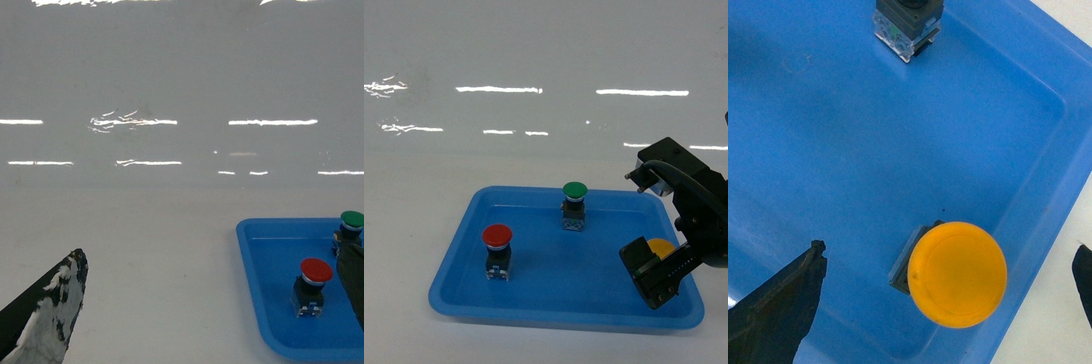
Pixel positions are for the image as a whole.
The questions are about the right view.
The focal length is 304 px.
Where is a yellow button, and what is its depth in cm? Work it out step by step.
Position in the image: (955, 275)
Edges: (957, 221), (957, 328)
Apparent size = 328 - 221 = 107 px
True size ~ 3.7 cm
Depth = focal length * true size / apparent size = 304 * 3.7 / 107 = 10.5 cm
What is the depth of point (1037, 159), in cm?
20.9
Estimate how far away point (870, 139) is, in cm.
19.0
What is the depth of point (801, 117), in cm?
18.5
